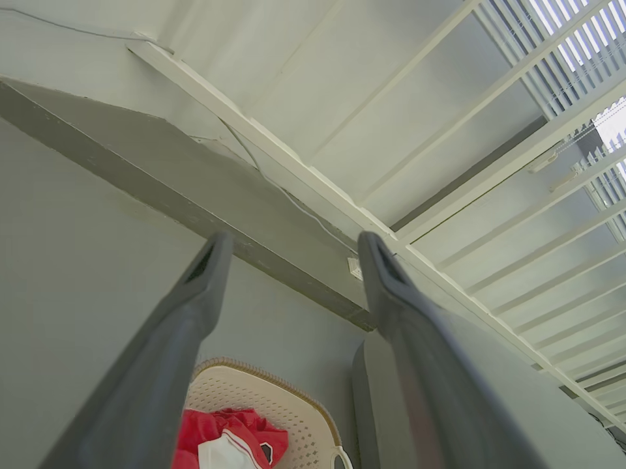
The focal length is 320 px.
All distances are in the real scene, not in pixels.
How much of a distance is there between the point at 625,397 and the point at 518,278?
39.42 inches

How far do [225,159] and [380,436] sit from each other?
0.733 metres

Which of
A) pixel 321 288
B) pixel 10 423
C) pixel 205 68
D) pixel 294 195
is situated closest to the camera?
pixel 10 423

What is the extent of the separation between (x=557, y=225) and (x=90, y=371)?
1.191m

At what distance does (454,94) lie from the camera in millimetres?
845

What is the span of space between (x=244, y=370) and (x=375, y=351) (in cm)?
35.5

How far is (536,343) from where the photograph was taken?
1296mm

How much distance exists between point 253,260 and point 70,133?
1.505 ft

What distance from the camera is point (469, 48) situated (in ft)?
2.539

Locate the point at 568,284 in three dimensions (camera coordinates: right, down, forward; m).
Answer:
(0.854, 0.169, 1.122)

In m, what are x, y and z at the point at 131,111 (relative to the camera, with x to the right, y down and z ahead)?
(-0.421, -0.288, 0.688)

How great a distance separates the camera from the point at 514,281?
43.45 inches

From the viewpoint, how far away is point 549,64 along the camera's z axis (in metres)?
0.727

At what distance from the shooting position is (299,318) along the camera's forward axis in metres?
0.797

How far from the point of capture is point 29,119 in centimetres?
51.5

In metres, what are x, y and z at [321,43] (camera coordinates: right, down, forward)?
(0.022, -0.483, 0.789)

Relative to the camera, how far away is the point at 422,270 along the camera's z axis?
1008 mm

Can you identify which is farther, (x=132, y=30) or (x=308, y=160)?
(x=308, y=160)

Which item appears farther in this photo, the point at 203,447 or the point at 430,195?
the point at 430,195

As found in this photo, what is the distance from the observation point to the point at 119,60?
572 mm

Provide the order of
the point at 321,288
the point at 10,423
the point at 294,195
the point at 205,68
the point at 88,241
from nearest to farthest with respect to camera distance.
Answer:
the point at 10,423 → the point at 88,241 → the point at 205,68 → the point at 321,288 → the point at 294,195

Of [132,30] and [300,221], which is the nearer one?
[132,30]

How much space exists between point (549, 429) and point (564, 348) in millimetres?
937
